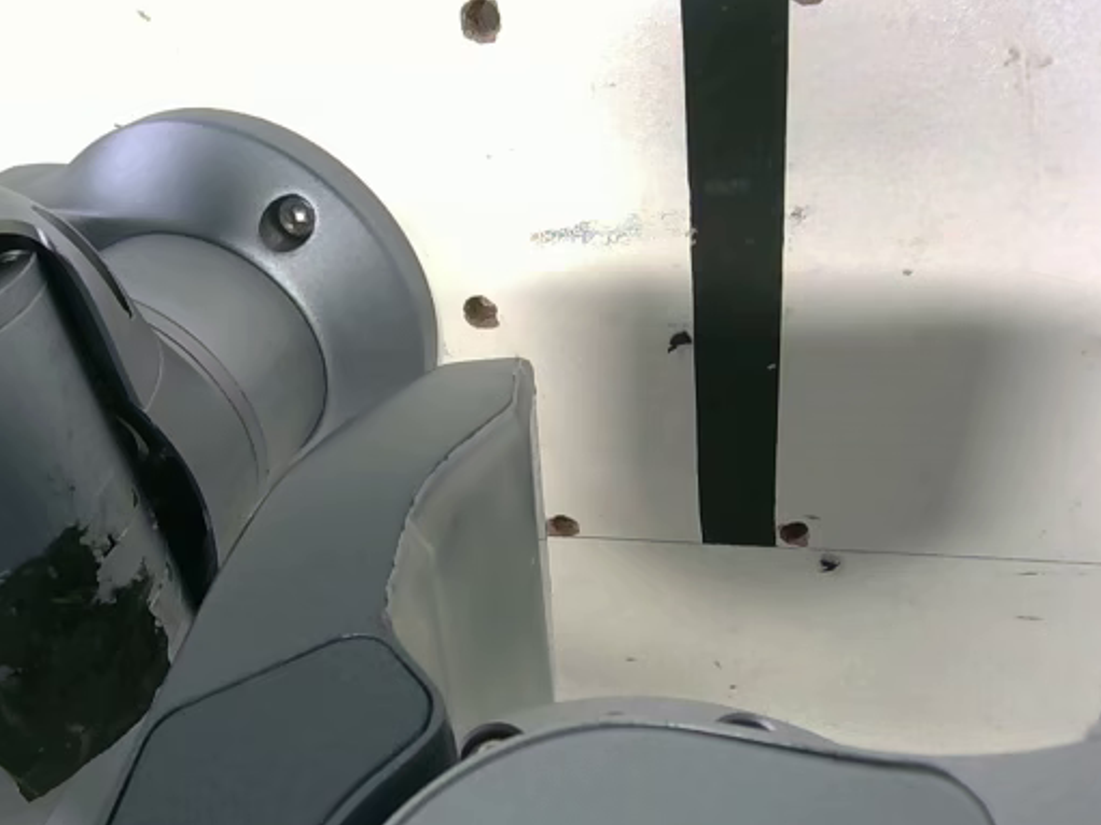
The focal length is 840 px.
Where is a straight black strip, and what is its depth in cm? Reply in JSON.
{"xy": [737, 229], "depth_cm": 18.5}
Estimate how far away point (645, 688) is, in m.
0.280
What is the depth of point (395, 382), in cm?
21.1
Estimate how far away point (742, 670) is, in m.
0.265
